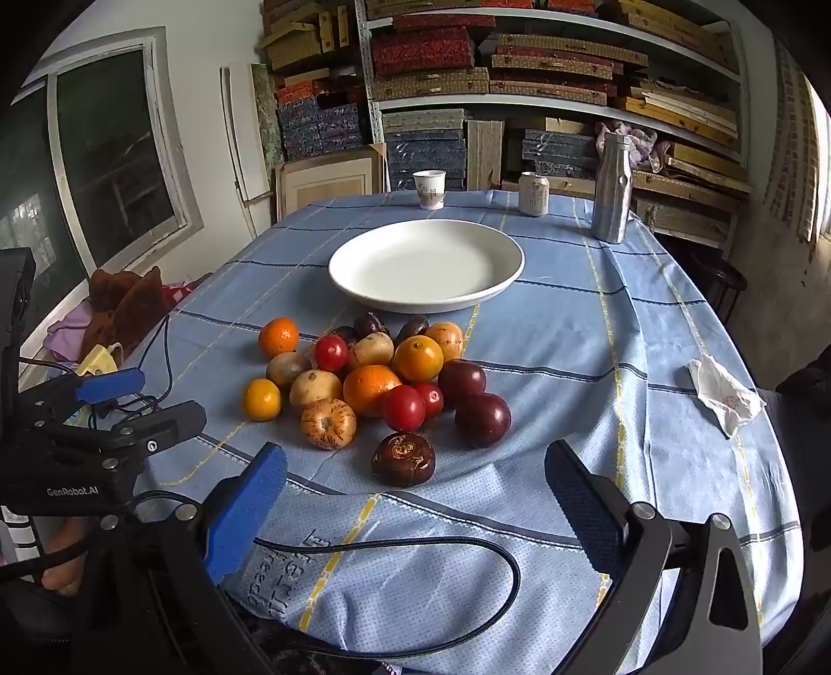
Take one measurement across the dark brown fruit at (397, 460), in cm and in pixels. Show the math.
True span ≈ 4.1 cm
Opposite edges: (372, 460), (435, 460)
Apparent span = 435 - 372 = 63 px
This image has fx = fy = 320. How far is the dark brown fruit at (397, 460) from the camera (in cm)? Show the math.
Depth = focal length × true span / apparent span = 320 × 4.1 / 63 = 20.8 cm
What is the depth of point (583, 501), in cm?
7.9
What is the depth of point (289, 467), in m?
0.211
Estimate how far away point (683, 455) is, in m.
0.187
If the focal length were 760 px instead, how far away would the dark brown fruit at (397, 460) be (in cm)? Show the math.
Depth = focal length × true span / apparent span = 760 × 4.1 / 63 = 49.5 cm
